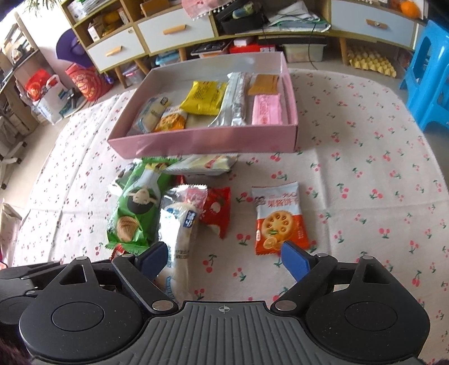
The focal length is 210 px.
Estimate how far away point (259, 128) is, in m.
0.211
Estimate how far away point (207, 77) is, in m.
0.351
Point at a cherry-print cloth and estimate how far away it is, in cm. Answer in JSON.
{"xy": [373, 190], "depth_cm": 19.2}
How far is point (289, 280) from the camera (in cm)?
17.2
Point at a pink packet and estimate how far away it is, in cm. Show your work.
Pixel: (267, 105)
Opposite edges: (252, 109), (281, 109)
Span in pixels = 281 − 252 = 29 px
Physical span ≈ 3.6 cm
Depth = focal length × physical span / span in pixels = 210 × 3.6 / 29 = 26.1 cm
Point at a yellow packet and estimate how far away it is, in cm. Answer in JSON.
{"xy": [204, 98], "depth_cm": 28.0}
